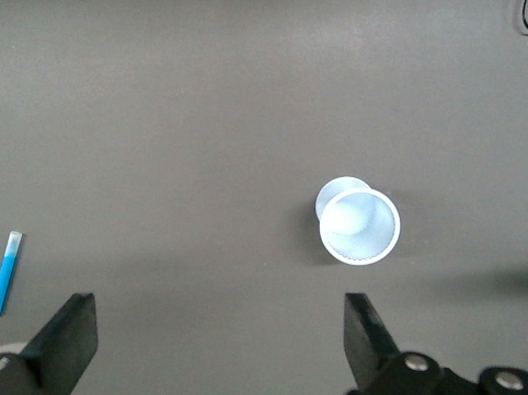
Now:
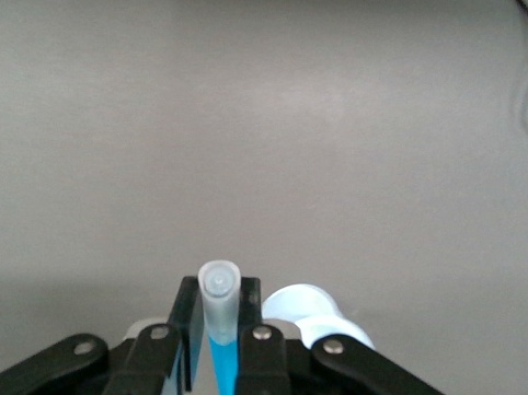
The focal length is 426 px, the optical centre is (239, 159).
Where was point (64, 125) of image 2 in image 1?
[156, 84]
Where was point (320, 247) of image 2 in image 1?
[355, 147]
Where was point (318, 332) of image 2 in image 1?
[350, 191]
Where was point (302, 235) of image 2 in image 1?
[341, 140]
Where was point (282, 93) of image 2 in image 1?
[312, 34]
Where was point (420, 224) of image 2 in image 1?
[433, 120]
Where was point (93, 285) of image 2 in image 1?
[194, 194]
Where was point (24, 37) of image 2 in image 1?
[118, 24]
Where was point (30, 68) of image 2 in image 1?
[126, 46]
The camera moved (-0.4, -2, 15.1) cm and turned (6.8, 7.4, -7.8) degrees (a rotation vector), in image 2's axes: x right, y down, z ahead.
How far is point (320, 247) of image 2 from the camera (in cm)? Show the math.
Match in image 1: (355, 147)
Lens distortion: small
Corrected for the turn = (355, 147) rotated by (-6.8, -7.4, 7.8) degrees = (295, 209)
Disparity in y = 209 - 247 = -38 px
Pixels from centre = 209 - 159 = 50 px
Depth = (focal length * move down - pixels from centre * move ahead) / disparity = (426 * (-2) - 50 * 15.1) / (-38) = (-852 - 755) / (-38) = -1607 / (-38) = 42.3 cm
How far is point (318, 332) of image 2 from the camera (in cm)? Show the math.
Match in image 1: (350, 191)
Lens distortion: small
Corrected for the turn = (350, 191) rotated by (-6.8, -7.4, 7.8) degrees = (286, 252)
Disparity in y = 252 - 332 = -80 px
Pixels from centre = 252 - 159 = 93 px
Depth = (focal length * move down - pixels from centre * move ahead) / disparity = (426 * (-2) - 93 * 15.1) / (-80) = (-852 - 1404.3) / (-80) = -2256.3 / (-80) = 28.2 cm
